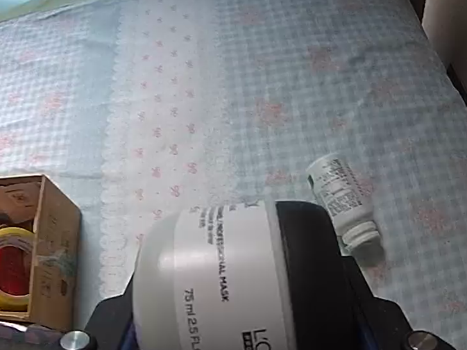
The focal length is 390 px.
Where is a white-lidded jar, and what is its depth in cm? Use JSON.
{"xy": [335, 186], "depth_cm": 41.8}
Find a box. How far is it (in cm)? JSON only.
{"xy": [53, 215], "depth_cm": 41.2}
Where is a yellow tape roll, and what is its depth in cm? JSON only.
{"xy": [0, 238], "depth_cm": 39.5}
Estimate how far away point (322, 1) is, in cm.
63.4
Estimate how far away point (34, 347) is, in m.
0.397
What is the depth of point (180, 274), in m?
0.078
